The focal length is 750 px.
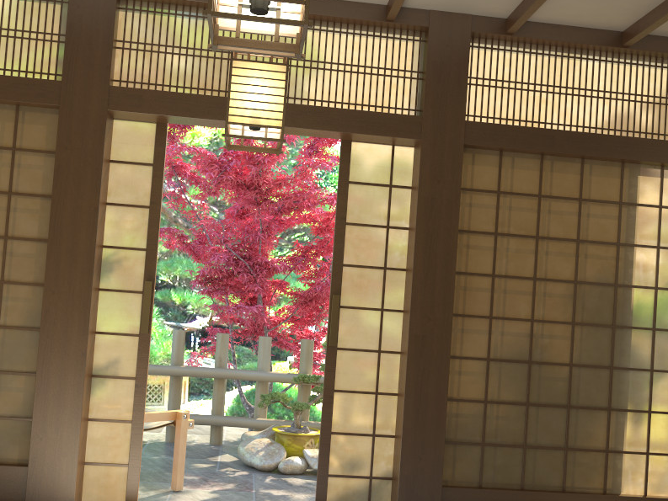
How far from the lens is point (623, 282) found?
455 cm

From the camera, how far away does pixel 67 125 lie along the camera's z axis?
415 cm

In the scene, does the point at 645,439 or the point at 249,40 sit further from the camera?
the point at 645,439

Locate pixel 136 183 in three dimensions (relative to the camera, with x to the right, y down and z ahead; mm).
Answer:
(-1157, -388, 4368)

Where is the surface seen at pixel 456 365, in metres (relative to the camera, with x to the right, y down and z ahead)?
(0.73, 0.68, 4.39)

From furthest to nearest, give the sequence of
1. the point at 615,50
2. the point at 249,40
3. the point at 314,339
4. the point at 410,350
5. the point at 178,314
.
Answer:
the point at 178,314
the point at 314,339
the point at 615,50
the point at 410,350
the point at 249,40

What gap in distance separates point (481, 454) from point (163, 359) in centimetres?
665

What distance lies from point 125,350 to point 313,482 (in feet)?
6.74

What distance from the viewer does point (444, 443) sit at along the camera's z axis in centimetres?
426

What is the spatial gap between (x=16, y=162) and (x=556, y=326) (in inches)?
129

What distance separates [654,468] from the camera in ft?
14.7

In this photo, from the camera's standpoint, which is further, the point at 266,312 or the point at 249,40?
the point at 266,312

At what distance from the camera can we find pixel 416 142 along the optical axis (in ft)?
14.6

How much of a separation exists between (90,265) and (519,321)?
2.50 meters

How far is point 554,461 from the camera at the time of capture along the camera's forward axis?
14.5ft

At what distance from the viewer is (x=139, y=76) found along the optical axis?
14.1 ft

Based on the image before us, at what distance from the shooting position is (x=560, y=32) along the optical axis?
4.52 metres

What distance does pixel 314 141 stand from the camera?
8.61 m

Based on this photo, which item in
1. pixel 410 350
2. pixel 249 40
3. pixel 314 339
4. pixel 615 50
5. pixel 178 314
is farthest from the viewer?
pixel 178 314

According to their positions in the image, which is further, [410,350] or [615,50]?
[615,50]

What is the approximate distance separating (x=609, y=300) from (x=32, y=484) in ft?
11.4

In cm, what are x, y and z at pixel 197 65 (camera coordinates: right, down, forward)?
(-79, -107, 435)

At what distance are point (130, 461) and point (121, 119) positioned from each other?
6.50ft
